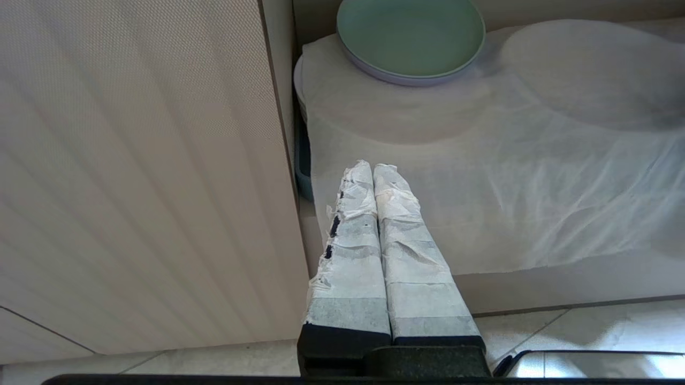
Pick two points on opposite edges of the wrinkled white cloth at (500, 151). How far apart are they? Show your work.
True size ≈ 35.6 cm
Endpoints: (492, 32), (508, 271)
Size in the image = √((508 − 492)² + (271 − 32)²) = 240 px
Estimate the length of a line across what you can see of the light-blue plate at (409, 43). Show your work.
True size ≈ 18.6 cm
Endpoints: (342, 43), (482, 43)
Size in the image = 482 − 342 = 140 px
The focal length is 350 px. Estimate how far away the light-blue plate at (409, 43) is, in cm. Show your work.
Depth = focal length × true size / size in the image = 350 × 18.6 / 140 = 46.5 cm
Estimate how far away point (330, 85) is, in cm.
41.9
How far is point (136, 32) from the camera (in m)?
0.201
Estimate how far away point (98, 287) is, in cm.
43.5
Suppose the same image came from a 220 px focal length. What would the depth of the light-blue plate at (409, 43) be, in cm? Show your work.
Depth = focal length × true size / size in the image = 220 × 18.6 / 140 = 29.2 cm
